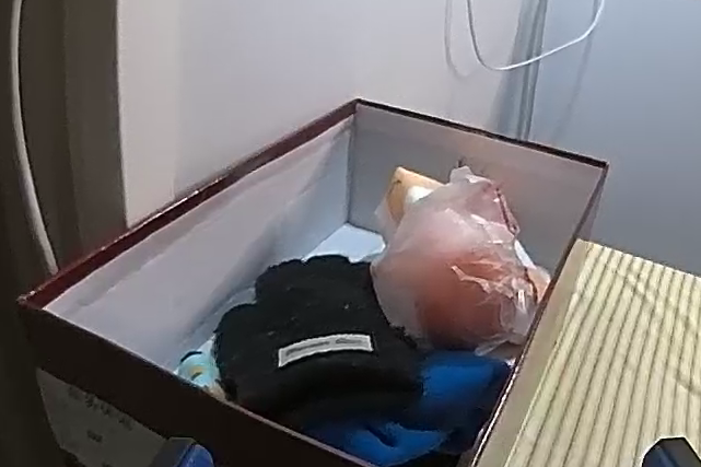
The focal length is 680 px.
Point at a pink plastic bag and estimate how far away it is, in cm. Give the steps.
Position in the image: (455, 282)
Endpoints: (414, 198), (494, 347)
Size in pixels = sqrt((494 - 414)^2 + (347 - 198)^2) = 169 px
Actual size: about 7.9 cm
Depth = focal length * actual size / size in pixels = 680 * 7.9 / 169 = 31.8 cm
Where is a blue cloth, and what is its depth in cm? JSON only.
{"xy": [462, 381], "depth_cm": 28.8}
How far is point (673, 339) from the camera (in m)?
0.442
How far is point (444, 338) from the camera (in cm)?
30.7
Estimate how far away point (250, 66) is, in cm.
35.1
